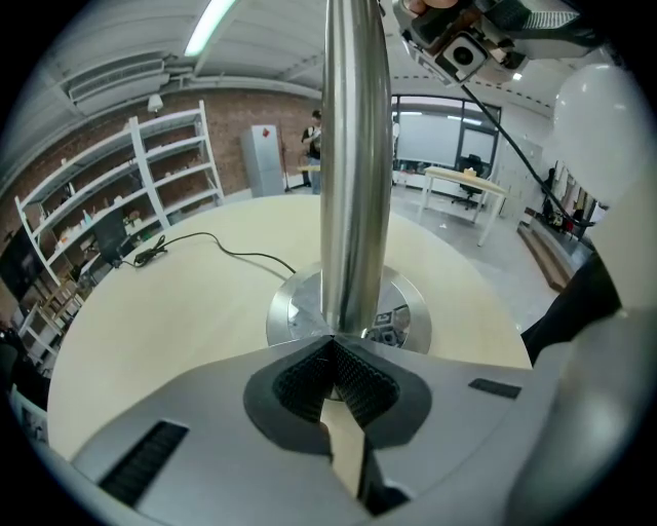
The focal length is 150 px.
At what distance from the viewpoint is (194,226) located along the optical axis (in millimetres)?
393

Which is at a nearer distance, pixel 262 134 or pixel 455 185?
pixel 262 134

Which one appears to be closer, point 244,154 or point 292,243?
point 292,243

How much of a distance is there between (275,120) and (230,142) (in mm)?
1195

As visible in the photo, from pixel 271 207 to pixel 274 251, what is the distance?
0.868 ft

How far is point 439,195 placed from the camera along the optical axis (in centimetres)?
314.1

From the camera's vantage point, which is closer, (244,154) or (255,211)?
(255,211)

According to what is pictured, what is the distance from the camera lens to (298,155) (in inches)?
140.02

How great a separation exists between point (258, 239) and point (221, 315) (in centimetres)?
17.6

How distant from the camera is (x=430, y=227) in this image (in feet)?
6.136

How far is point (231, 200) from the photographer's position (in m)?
2.734

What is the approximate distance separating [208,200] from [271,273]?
10.667 ft

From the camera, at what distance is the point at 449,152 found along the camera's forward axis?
2811 mm

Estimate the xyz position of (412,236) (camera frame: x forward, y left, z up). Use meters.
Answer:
(0.273, -0.152, 0.045)

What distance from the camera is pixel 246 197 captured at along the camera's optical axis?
297.5cm

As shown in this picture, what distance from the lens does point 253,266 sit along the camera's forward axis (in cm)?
22.6

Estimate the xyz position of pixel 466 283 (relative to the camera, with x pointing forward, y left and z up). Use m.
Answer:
(0.176, -0.189, -0.032)
